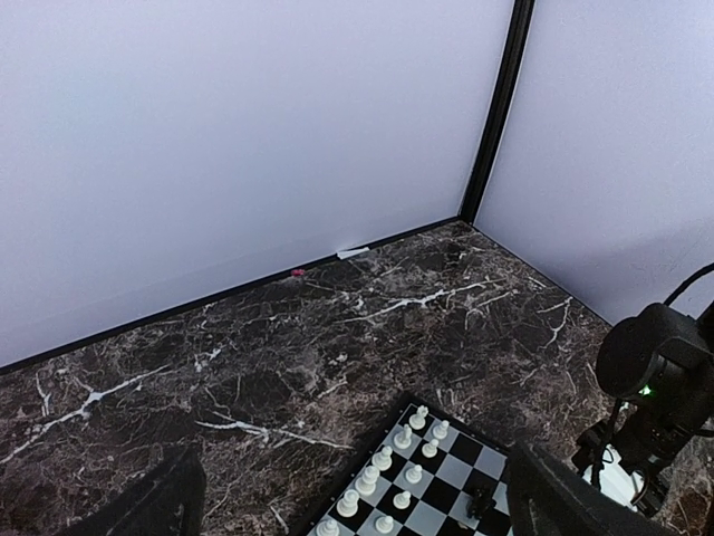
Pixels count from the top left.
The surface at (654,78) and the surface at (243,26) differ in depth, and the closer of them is the surface at (243,26).
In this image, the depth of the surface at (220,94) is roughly 0.400 m.
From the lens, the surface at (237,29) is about 0.364 m away.
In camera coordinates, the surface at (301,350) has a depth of 0.472 m.
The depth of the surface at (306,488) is 0.329 m.
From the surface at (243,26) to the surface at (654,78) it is 0.653 m.
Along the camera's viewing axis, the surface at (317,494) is 0.326 m out.
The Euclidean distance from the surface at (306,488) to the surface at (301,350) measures 0.182 m.
